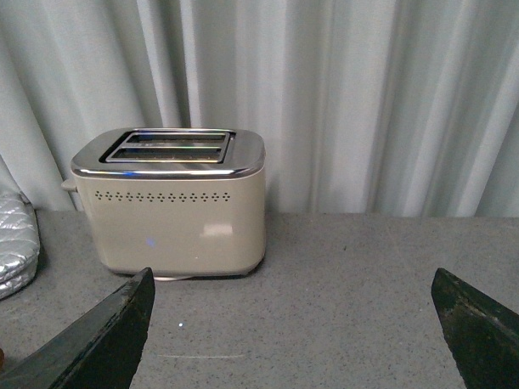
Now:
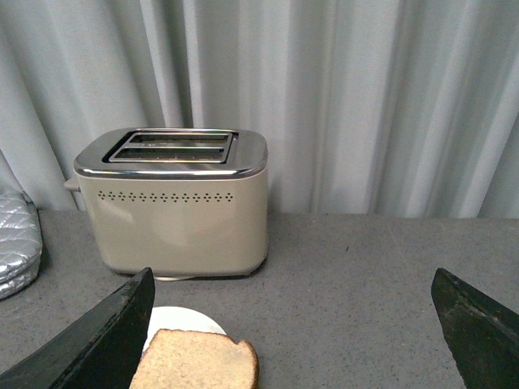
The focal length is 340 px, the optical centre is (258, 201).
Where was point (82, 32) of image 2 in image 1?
[79, 33]
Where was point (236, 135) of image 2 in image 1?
[233, 135]
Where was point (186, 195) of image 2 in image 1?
[183, 195]
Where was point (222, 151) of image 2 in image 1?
[219, 151]
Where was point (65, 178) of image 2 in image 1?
[63, 179]
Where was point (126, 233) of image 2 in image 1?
[123, 233]
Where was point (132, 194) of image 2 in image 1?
[129, 194]
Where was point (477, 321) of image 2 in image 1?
on the gripper
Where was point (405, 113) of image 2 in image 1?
[402, 112]
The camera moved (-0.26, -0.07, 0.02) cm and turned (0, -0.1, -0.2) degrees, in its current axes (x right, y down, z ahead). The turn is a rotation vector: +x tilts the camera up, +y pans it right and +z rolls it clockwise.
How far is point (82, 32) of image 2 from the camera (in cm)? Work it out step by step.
In image 1: (79, 33)
Lens distortion: small
With the camera's turn undone = (79, 33) rotated by (0, 0.1, 0.2) degrees = (80, 33)
Shift in x = 80 − 82 = -2 px, too small to triangulate
Depth by eye ≈ 49.0 cm
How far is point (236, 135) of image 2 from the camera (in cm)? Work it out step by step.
In image 1: (233, 135)
Lens distortion: small
With the camera's turn undone = (233, 135) rotated by (0, 0.1, 0.2) degrees = (234, 135)
Shift in x = 234 − 236 = -2 px, too small to triangulate
Depth by eye ≈ 50.2 cm
